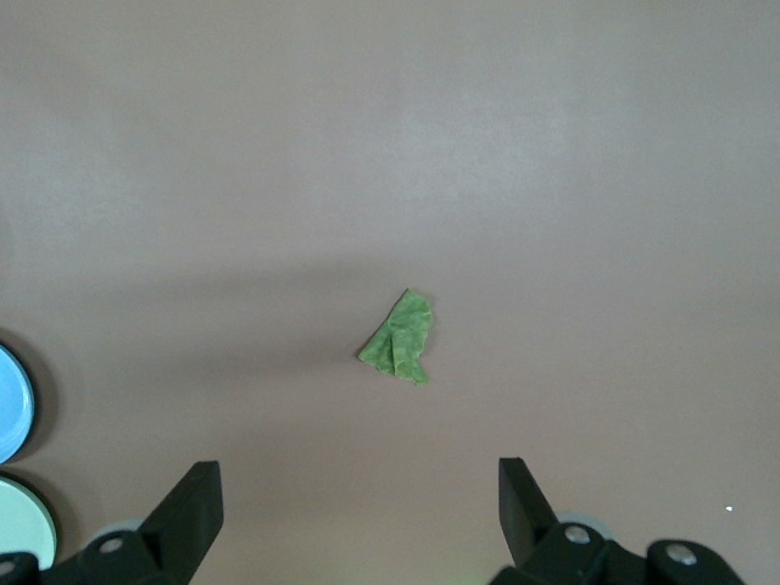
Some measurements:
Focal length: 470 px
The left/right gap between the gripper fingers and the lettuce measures 23 mm right.
